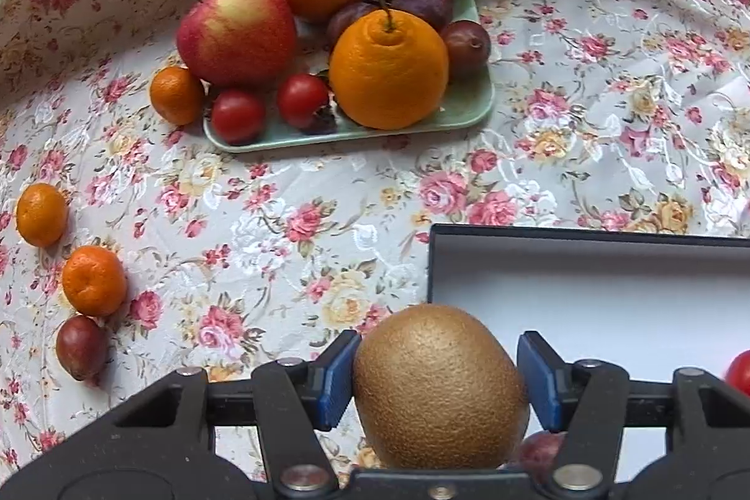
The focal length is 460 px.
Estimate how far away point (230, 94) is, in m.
0.251
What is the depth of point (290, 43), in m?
0.256
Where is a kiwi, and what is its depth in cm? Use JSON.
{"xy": [439, 387], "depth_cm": 11.1}
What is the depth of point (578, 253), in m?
0.246
